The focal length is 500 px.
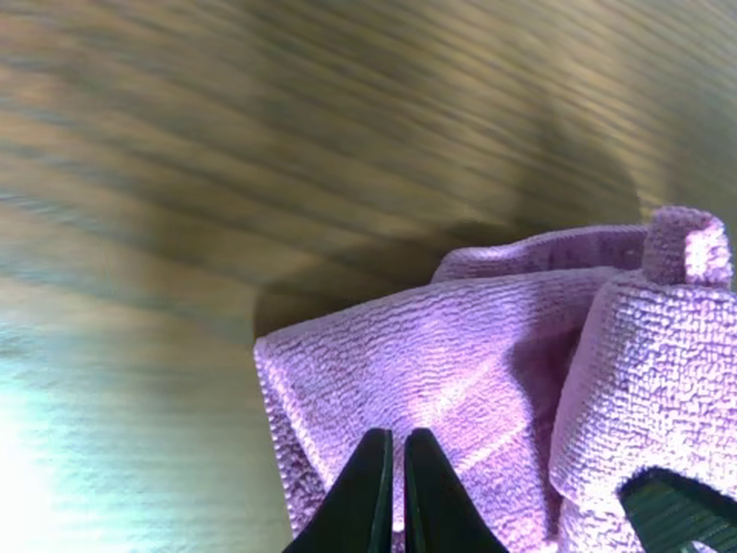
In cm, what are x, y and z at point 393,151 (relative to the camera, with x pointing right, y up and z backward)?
(0.9, 4.2, -16.6)

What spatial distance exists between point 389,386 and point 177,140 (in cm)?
8.8

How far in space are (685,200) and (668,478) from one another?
0.559 ft

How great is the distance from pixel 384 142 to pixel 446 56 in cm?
3.9

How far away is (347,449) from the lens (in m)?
0.13

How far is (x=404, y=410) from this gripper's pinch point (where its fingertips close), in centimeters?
3.5

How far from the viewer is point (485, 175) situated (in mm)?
181

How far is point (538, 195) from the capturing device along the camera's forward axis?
7.55 inches

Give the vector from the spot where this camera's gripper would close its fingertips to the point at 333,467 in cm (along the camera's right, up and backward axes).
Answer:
(-1.3, -1.6, -3.5)

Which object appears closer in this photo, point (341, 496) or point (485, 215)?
point (341, 496)

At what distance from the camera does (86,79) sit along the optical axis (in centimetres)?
13.0

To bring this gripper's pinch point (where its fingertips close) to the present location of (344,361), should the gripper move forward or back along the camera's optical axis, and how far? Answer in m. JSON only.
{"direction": "forward", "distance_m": 0.033}

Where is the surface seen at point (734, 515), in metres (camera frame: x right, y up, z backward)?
(0.075, -0.049, -0.097)

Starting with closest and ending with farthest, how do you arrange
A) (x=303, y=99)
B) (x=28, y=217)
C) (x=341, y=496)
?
1. (x=341, y=496)
2. (x=28, y=217)
3. (x=303, y=99)

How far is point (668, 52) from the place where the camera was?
21.6cm

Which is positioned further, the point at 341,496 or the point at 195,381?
the point at 195,381

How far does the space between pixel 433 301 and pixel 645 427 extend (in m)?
0.06

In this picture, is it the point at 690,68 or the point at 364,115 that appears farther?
the point at 690,68

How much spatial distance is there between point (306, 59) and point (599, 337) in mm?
115

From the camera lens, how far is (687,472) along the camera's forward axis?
104mm

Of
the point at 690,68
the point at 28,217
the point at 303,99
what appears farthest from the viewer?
the point at 690,68

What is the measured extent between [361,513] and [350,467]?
1.3 cm

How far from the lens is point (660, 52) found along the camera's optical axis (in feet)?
0.70

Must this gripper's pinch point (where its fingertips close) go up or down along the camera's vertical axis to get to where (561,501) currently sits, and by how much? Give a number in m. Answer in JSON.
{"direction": "down", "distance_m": 0.026}

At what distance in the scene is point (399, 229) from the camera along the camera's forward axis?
0.555 ft

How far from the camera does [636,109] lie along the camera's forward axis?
210 mm

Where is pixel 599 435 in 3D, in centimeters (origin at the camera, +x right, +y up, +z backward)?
(5.2, -3.6, -11.0)
